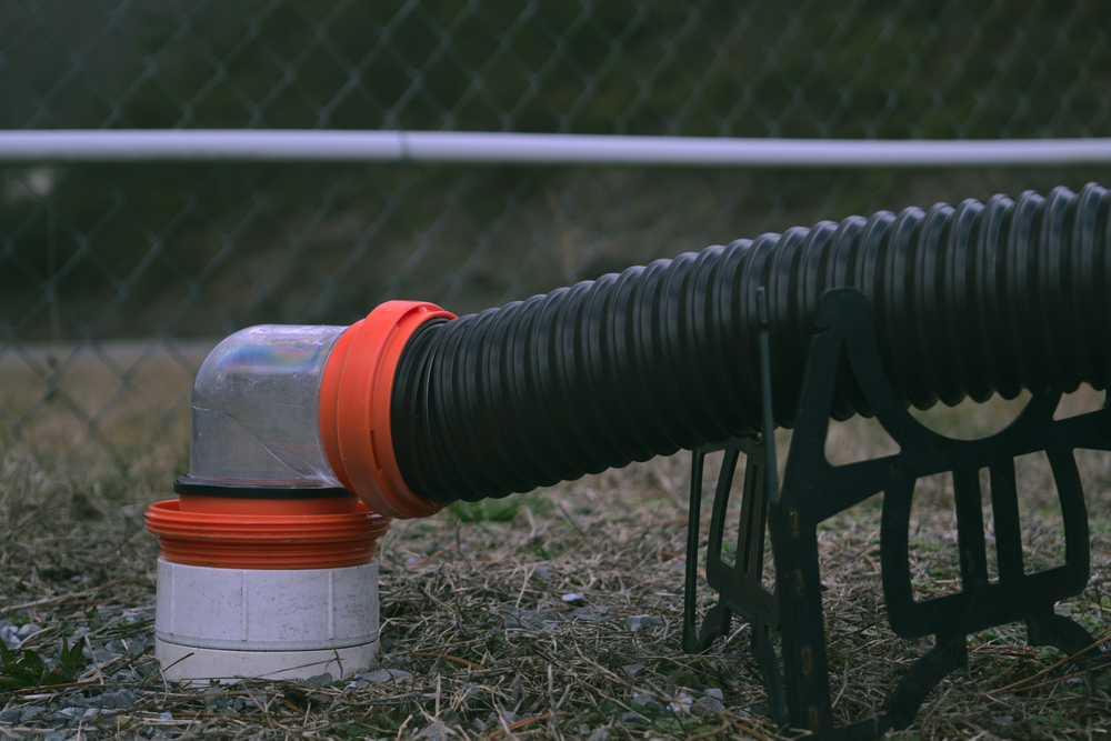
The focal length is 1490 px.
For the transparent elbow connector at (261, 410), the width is 0.089 metres.
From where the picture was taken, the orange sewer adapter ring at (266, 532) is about 0.749 metres away.
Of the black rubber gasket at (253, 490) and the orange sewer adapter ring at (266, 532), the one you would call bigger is the orange sewer adapter ring.
